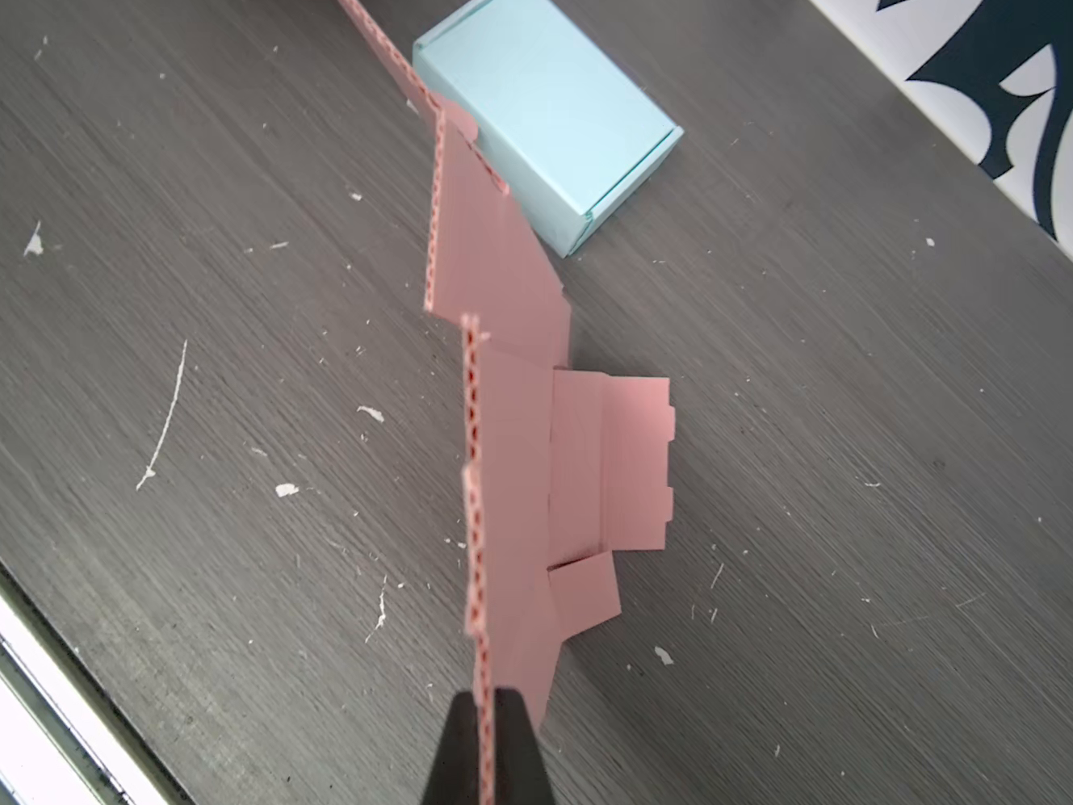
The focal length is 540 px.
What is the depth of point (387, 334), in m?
0.327
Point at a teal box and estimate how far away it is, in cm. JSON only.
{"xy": [578, 135], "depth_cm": 34.2}
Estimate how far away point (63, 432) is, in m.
0.281
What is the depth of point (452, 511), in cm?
30.8
